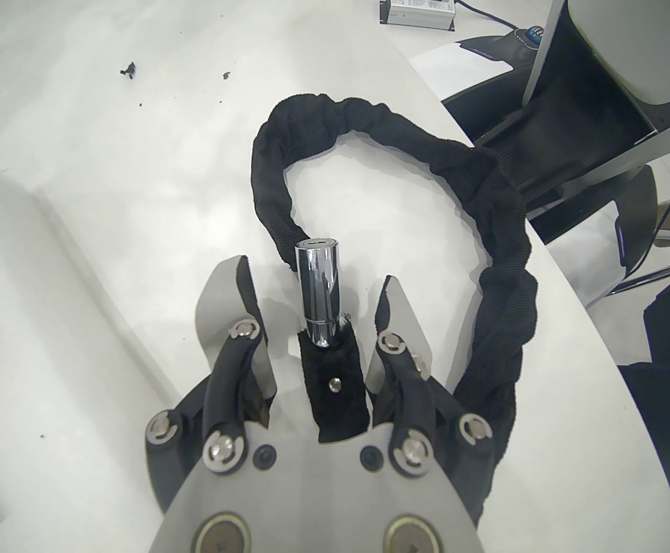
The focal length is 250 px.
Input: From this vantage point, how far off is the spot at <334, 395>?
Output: 4.4 in
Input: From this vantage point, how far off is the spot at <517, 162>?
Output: 18.2 in
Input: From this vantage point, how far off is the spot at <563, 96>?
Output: 15.5 in
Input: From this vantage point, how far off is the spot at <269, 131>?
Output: 5.2 in
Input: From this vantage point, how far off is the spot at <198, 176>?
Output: 6.2 in
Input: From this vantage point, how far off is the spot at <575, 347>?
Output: 5.6 in
